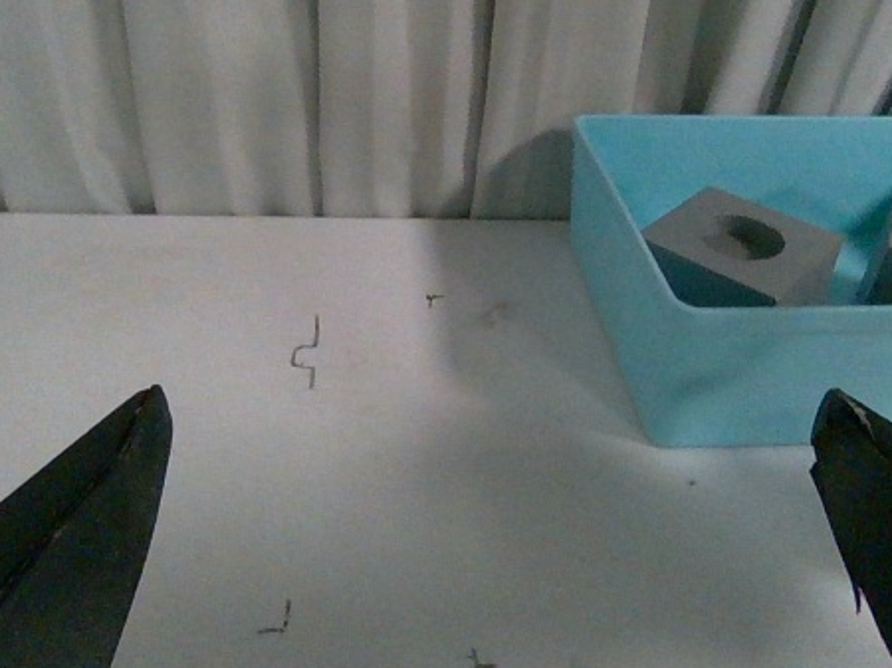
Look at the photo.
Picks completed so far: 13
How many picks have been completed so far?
13 picks have been completed so far.
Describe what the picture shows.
Two dark gripper fingers reach over a pale table with small pen marks, with a light blue bin holding a grey block with a round hole on the right and a pleated curtain behind.
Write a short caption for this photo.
Gripper view of a tabletop scene
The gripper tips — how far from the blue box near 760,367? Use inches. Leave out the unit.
14
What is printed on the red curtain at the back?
The curtain at the back isn't red but a pale, greyish white, and it has no print that I can see.
